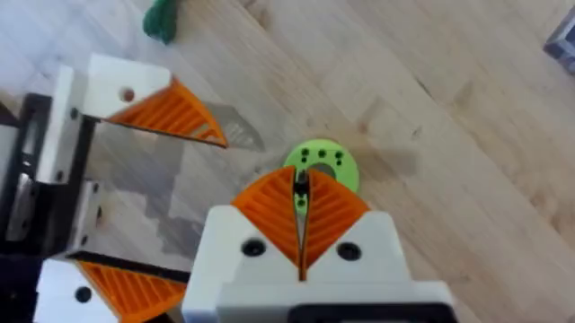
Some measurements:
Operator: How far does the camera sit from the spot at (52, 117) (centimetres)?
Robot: around 20.0 cm
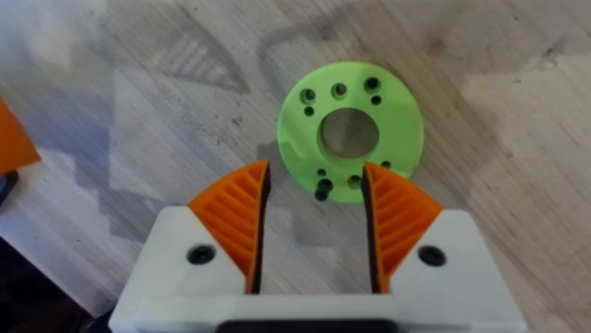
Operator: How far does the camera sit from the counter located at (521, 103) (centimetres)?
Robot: around 21.5 cm
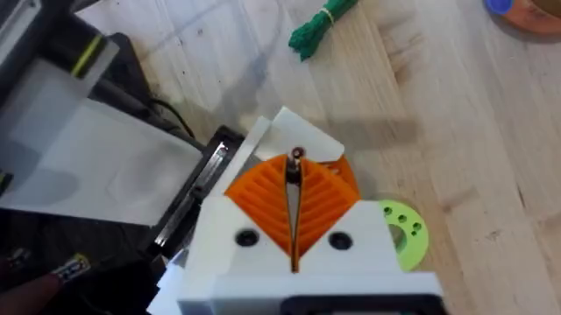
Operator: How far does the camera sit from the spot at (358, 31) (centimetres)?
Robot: around 37.8 cm
